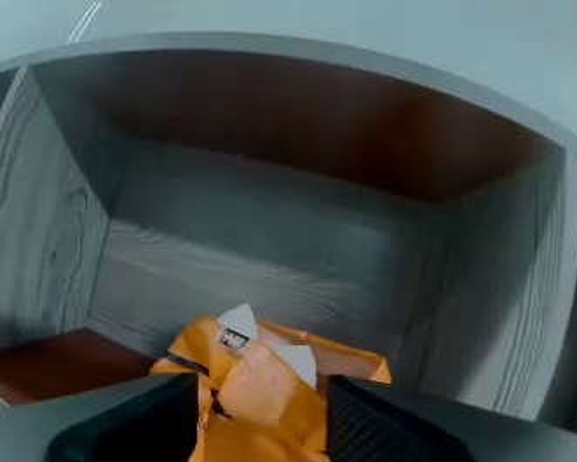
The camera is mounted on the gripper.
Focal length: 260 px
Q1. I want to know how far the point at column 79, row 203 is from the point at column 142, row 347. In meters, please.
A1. 0.147 m

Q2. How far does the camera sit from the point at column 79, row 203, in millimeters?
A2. 189 mm

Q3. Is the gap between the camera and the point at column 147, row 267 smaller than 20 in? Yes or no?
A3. Yes

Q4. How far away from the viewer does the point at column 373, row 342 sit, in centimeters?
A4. 20.8 cm

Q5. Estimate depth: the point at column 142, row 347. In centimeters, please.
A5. 21.6 cm

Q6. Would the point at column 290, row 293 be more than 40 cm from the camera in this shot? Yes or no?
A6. No

